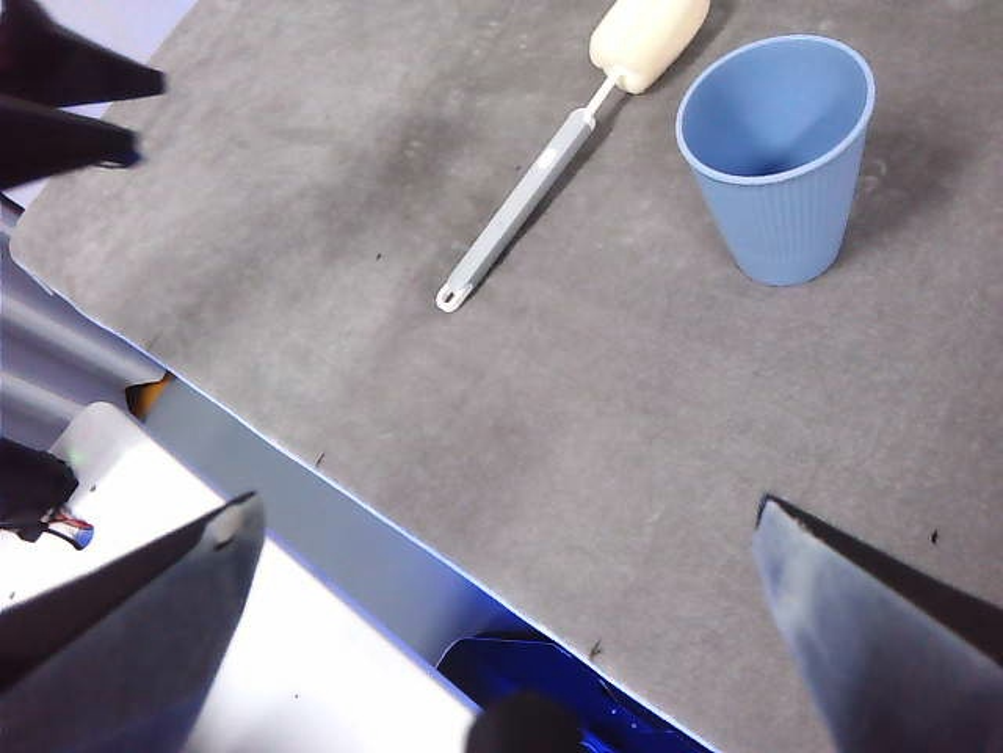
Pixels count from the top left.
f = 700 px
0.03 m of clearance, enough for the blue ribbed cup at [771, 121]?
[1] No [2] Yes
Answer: [1]
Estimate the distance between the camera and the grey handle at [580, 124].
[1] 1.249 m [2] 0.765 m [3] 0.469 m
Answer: [3]
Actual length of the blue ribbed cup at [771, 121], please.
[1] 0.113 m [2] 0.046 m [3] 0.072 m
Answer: [1]
